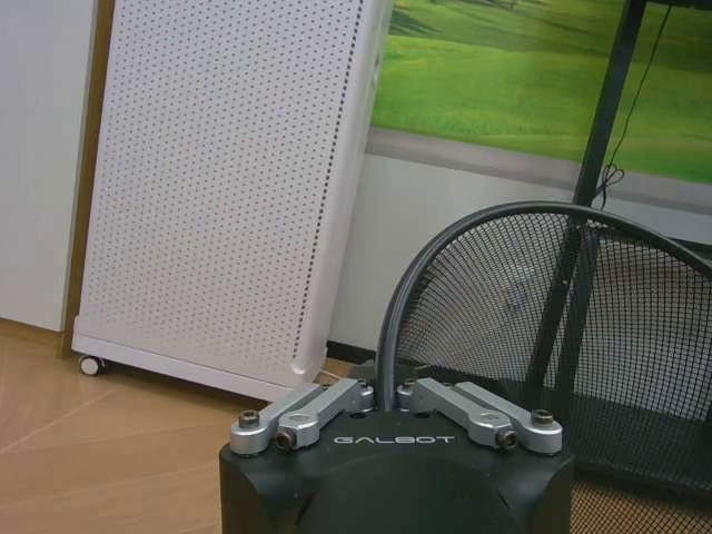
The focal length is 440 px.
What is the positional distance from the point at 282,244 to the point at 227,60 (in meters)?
0.387

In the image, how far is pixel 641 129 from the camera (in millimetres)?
1264

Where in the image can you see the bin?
[579,335]

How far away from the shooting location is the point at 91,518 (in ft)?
2.093

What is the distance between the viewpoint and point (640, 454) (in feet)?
3.287

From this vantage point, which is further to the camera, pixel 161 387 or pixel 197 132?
pixel 161 387

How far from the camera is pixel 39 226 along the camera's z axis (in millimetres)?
1018

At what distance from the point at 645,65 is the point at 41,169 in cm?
160.4

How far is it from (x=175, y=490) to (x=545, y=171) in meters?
1.244

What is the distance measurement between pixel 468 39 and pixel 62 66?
106.9 cm

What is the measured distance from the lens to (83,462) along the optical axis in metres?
0.747

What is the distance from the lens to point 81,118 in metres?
0.974

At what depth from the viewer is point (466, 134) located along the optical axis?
1337 millimetres

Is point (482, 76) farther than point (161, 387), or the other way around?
point (482, 76)

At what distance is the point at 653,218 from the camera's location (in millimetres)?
1285

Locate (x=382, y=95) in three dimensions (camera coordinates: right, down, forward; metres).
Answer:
(0.078, -0.541, 1.354)

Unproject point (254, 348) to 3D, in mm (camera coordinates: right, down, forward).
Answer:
(-223, 171, 956)

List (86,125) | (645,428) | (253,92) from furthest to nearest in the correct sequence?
(645,428)
(86,125)
(253,92)
